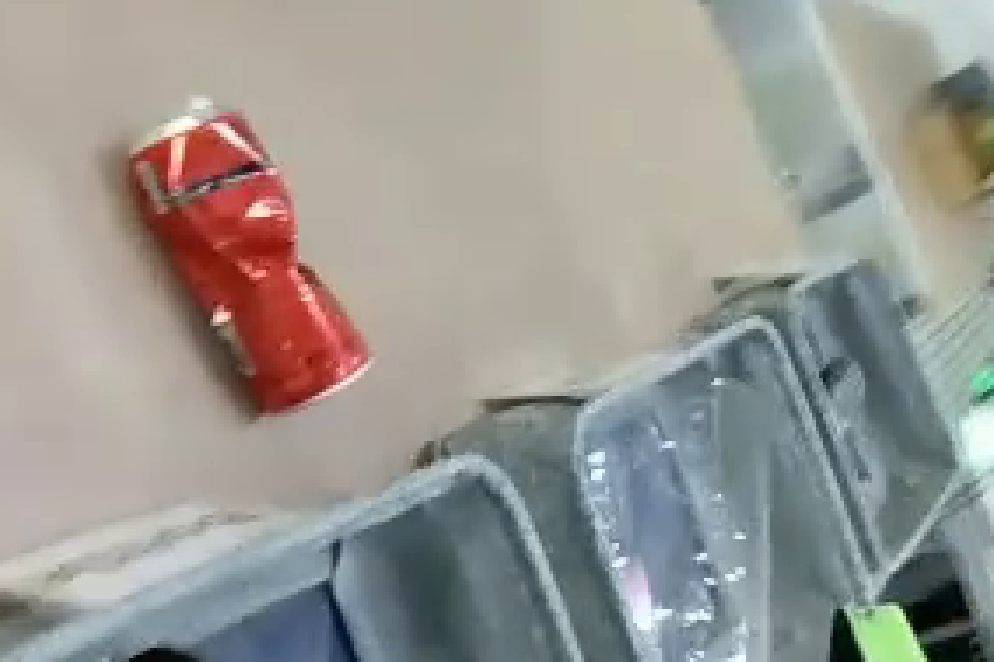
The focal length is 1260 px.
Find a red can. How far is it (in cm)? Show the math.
Position in the image: (208, 183)
Edges: (169, 124), (330, 391)
Size in the image = sqrt((330 - 169)^2 + (391 - 124)^2) = 312 px
Physical size ≈ 12.7 cm
Distance from the camera = focal length * physical size / size in the image = 1260 * 12.7 / 312 = 51.3 cm
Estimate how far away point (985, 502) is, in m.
2.016
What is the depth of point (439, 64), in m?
0.754
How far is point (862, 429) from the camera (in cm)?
107.0
